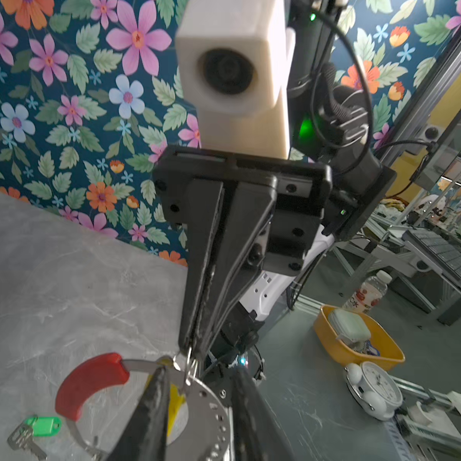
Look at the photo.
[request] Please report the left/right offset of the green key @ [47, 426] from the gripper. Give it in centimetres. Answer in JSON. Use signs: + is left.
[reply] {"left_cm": 20.8}
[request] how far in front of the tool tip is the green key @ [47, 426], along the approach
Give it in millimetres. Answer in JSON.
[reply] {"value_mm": 144}
